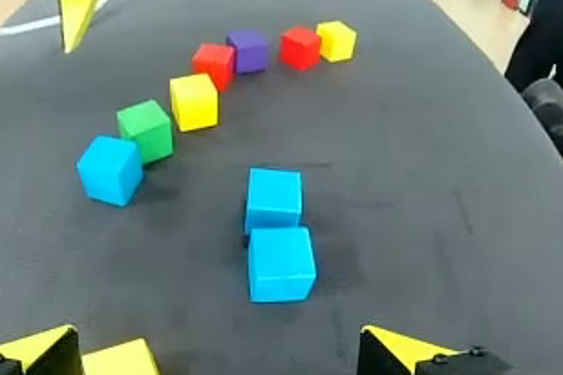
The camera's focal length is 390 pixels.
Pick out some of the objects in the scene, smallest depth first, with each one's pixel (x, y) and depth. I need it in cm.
blue cube: [282, 266], 18.7 cm
blue cube: [275, 200], 21.3 cm
blue cube: [110, 171], 22.3 cm
green cube: [147, 123], 25.1 cm
yellow cube: [194, 97], 27.4 cm
red cube: [218, 61], 30.6 cm
purple cube: [253, 52], 33.2 cm
red cube: [300, 46], 33.8 cm
yellow cube: [339, 41], 35.6 cm

